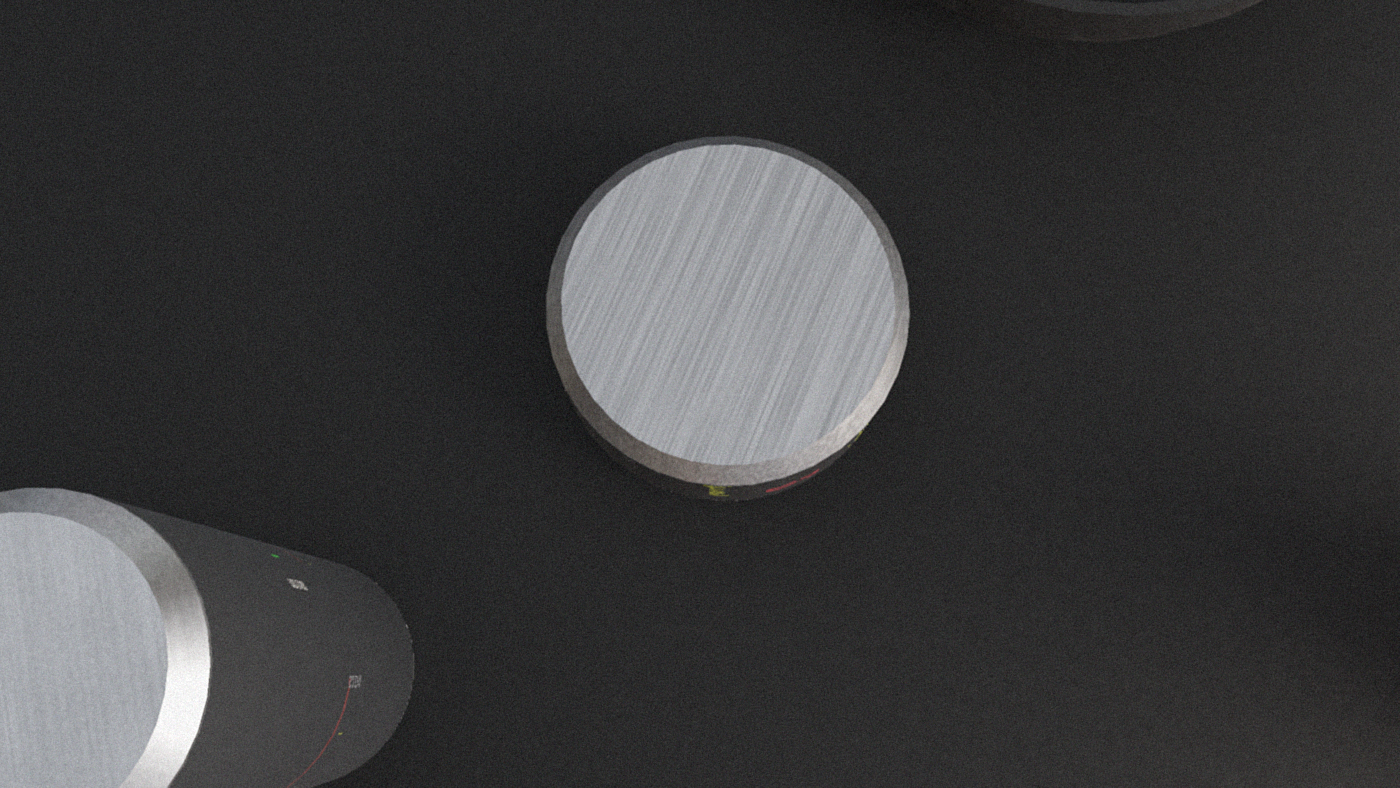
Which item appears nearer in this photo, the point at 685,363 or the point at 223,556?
the point at 223,556

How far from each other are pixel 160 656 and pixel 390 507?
0.457ft

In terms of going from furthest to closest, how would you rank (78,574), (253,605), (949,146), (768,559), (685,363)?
(949,146) > (768,559) > (685,363) > (253,605) > (78,574)

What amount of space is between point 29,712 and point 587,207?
0.537 ft

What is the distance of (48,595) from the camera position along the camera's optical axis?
0.167m

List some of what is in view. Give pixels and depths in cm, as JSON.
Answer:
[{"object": "can", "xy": [727, 316], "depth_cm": 27.9}]

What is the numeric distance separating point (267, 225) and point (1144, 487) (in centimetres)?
23.7

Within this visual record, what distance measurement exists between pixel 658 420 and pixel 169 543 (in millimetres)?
121

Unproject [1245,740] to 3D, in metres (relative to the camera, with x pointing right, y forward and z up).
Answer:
(0.132, 0.293, -0.084)

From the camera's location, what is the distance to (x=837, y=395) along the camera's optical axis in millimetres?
275

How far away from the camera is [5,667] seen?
0.540 feet

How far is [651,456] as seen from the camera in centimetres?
27.3

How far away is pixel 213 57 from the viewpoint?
330 mm

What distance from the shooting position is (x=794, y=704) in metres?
0.294

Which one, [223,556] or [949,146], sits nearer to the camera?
[223,556]

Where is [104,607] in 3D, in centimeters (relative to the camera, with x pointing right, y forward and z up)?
(-8.2, 16.6, -2.9)

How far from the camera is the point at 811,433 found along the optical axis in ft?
0.895

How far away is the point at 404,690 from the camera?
28.3 centimetres
